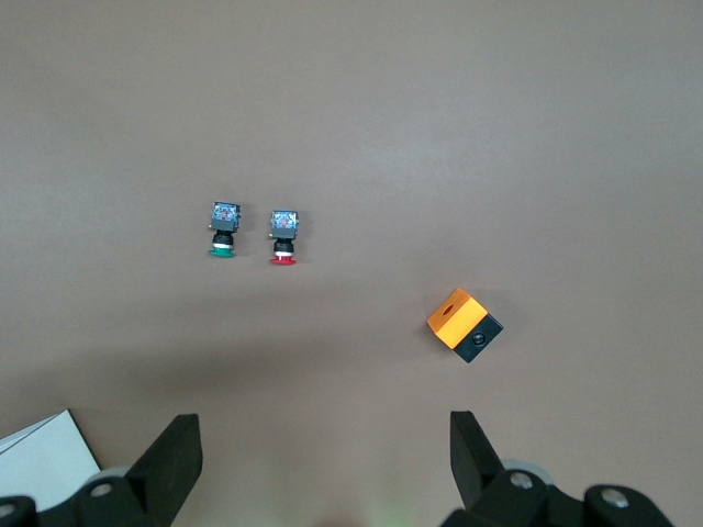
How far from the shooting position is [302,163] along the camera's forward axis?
63.1 centimetres

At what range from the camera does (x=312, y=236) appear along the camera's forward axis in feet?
2.119

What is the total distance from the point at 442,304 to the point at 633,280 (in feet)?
0.989

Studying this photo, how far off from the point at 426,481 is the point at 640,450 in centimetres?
35.7

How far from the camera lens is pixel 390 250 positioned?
649 millimetres

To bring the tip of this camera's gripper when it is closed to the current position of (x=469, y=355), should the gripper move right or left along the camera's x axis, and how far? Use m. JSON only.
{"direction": "right", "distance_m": 0.172}

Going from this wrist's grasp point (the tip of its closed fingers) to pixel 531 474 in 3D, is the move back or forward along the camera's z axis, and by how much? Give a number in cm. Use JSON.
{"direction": "back", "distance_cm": 5.5}

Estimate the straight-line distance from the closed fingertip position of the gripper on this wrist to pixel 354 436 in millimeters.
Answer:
567

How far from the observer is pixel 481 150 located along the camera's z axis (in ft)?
2.069

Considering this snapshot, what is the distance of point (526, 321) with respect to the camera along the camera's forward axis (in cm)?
66.4

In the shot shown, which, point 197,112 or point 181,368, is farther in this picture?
point 181,368

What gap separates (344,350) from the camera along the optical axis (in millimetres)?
668

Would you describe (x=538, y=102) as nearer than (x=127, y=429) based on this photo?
Yes

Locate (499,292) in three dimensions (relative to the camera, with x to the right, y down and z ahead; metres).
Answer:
(0.225, 0.042, 0.658)

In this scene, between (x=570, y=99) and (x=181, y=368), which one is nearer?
(x=570, y=99)

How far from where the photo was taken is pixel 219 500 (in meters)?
0.699

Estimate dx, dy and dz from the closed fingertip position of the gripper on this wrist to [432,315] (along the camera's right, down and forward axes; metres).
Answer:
(0.132, 0.018, 0.493)

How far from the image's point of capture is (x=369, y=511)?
0.706 meters

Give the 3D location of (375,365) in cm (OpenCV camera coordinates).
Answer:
(3.3, 15.8, 67.2)

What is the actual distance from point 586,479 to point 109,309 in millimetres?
821

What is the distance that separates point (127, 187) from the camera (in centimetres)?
63.4

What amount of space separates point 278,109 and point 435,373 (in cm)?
47.1

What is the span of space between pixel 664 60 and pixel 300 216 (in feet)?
1.899

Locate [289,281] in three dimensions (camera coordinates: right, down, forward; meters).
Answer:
(-0.099, 0.025, 0.654)

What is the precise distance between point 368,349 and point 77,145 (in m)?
0.535
